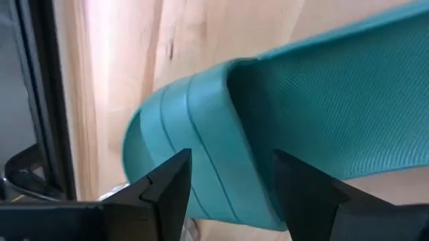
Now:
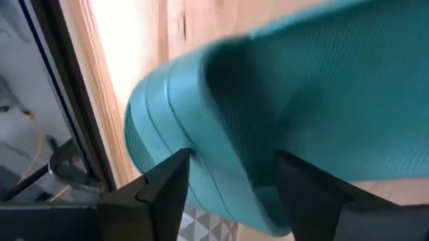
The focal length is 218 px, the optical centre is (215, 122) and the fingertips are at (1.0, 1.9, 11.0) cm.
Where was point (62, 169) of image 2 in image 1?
[18, 177]
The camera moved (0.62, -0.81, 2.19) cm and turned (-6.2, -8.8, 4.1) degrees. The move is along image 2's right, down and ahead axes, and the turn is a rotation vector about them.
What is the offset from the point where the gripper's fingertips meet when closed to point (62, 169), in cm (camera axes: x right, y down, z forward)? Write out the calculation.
Match in image 1: (18, 177)
Lens distortion: small
With the camera's turn undone = (18, 177) rotated by (6.2, 8.8, -4.1) degrees = (78, 159)
Disparity in x = 78 − 62 = 16 px
Pixels from centre = 78 − 215 = -137 px
Depth = (focal length × move right − pixels from centre × move ahead) ÷ disparity = (218 × 0.62 − (-137) × 2.19) ÷ 16 = (135.16 − (-300.03)) ÷ 16 = 435.19 ÷ 16 = 27.2 cm
Right of the camera ≈ -19.5 cm
Down from the camera ≈ 6.0 cm
Offset = (right, down, depth) − fingertips = (-19.5, 6.0, 27.2) − (1.0, 1.9, 11.0) = (-20.5, 4.1, 16.2) cm
Between the fingers? no
